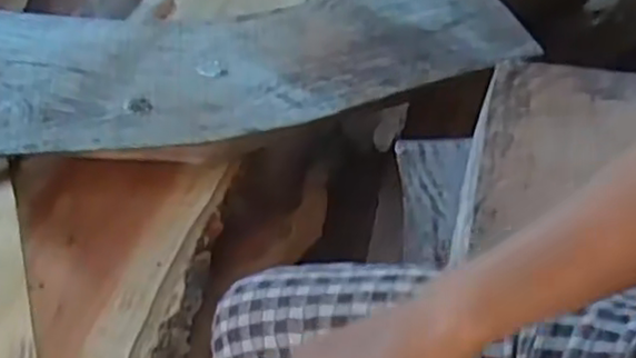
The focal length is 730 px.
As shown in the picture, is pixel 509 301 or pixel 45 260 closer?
pixel 509 301

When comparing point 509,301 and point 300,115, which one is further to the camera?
point 300,115

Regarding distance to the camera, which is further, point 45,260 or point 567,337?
point 45,260

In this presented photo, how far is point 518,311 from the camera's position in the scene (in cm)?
35.9

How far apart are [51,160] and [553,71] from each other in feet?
2.02

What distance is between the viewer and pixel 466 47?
1.02 meters

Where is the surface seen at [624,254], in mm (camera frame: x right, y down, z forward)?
(145, 36, 358)

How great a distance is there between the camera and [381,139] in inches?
44.02

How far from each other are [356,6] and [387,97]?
0.18m

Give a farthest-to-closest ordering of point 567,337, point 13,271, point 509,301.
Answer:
point 13,271
point 567,337
point 509,301

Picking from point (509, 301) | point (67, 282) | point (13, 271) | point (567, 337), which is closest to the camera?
point (509, 301)

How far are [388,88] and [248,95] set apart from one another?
0.18 metres

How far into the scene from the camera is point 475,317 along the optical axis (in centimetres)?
35.4

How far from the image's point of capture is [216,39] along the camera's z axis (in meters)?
1.03

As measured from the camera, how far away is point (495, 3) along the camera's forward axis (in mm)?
1084

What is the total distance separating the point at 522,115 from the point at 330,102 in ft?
0.87

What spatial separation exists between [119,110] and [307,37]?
274 millimetres

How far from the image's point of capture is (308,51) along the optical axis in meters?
0.99

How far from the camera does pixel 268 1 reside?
113.9 cm

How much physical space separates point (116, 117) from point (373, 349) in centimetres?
64.8

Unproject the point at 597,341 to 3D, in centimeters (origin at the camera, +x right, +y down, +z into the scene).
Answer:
(16.3, 9.6, 43.9)

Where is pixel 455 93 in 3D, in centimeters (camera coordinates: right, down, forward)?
(22.5, -14.0, 123.6)

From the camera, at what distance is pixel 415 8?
106.8cm
